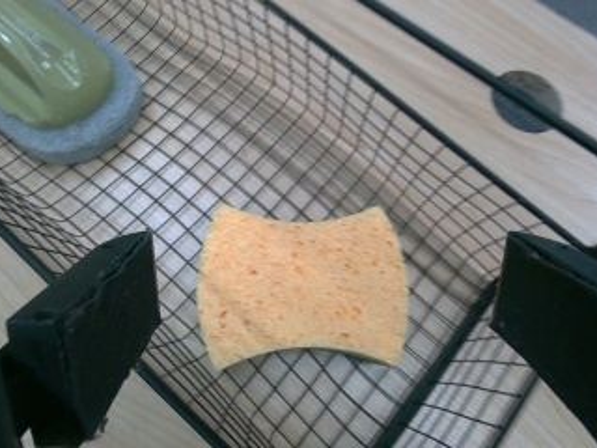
Work out how far point (193, 122) is from the green-topped grey scrubber at (23, 71).
(1) 5.7 centimetres
(2) 22.0 centimetres
(3) 8.9 centimetres
(4) 14.0 centimetres
-> (3)
What depth does the camera see the green-topped grey scrubber at (23, 71) at?
(1) 20.3 centimetres
(2) 126.0 centimetres
(3) 68.6 centimetres
(4) 37.3 centimetres
-> (1)
Does point (193, 122) lie beyond 40 centimetres of the camera?
(1) Yes
(2) No
-> (2)
I want to know how far point (351, 340) is from the camera.
(1) 18.3 centimetres
(2) 38.5 centimetres
-> (1)
